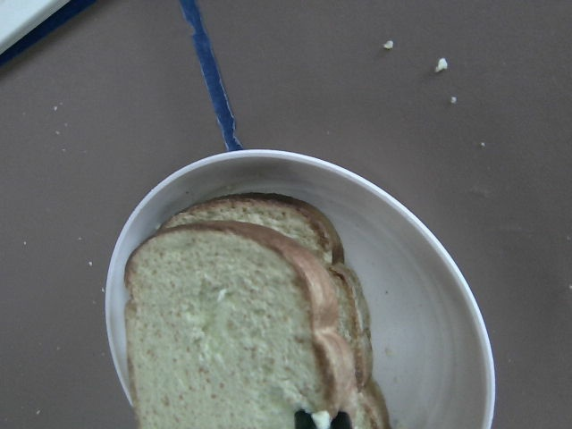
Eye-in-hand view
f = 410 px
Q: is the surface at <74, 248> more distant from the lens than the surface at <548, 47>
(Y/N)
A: Y
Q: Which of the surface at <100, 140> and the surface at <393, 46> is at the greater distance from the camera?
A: the surface at <100, 140>
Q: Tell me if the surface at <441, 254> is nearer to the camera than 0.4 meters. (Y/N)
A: Y
